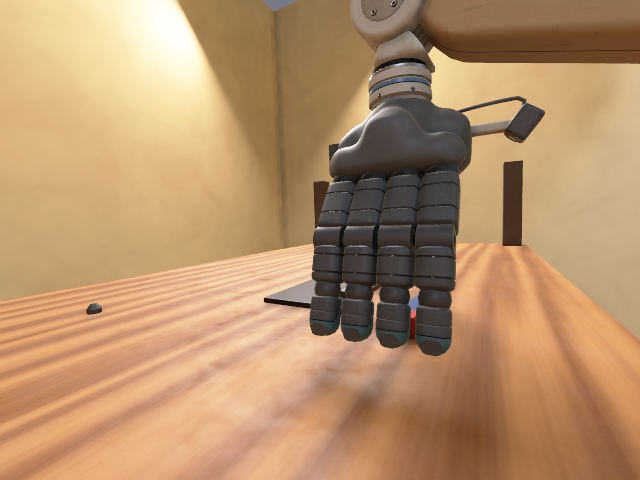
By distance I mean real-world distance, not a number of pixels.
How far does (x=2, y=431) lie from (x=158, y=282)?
46.3 cm

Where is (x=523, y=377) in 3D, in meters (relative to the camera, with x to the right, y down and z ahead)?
(0.149, 0.100, 0.219)

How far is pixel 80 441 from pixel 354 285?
0.627 ft

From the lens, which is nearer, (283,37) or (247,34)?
(247,34)

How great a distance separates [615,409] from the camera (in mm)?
181

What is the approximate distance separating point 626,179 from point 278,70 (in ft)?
9.245

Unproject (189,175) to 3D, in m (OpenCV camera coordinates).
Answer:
(-0.904, -0.447, 2.079)

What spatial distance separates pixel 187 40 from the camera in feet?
6.760

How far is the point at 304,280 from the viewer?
0.588m

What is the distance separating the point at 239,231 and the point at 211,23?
157.3 cm

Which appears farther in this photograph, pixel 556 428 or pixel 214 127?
pixel 214 127

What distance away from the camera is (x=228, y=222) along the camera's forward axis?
7.861ft

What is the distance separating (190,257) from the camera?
2.090 m

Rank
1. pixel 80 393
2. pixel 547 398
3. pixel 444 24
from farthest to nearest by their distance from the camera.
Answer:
pixel 444 24 > pixel 80 393 > pixel 547 398

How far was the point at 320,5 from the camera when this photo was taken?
2.655m

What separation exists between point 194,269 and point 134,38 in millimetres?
1760

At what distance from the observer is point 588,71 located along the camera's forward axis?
1.842 m

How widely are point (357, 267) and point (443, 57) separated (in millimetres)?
2571

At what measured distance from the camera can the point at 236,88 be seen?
2.466 m

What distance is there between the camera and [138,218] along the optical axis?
177.6cm

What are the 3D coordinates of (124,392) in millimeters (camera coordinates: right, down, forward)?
(-142, 111, 218)

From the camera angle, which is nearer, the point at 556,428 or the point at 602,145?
the point at 556,428

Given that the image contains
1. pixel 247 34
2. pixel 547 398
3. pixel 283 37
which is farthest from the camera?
pixel 283 37
